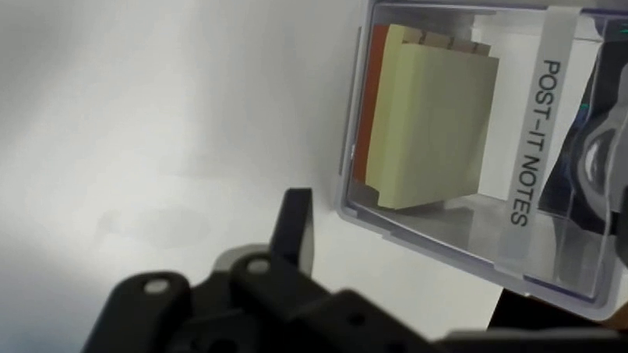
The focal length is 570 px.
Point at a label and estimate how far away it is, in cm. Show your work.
Location: (561, 15)
Endpoints: (509, 271), (563, 7)
Apparent size = √((563 − 509)² + (271 − 7)²) = 269 px
True size ≈ 10.1 cm
Distance = focal length × true size ÷ apparent size = 570 × 10.1 ÷ 269 = 21.4 cm
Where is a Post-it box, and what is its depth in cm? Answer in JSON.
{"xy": [540, 97], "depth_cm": 21.0}
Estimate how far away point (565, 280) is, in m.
0.21
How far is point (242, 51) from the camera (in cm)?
22.8
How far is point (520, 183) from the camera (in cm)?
21.6
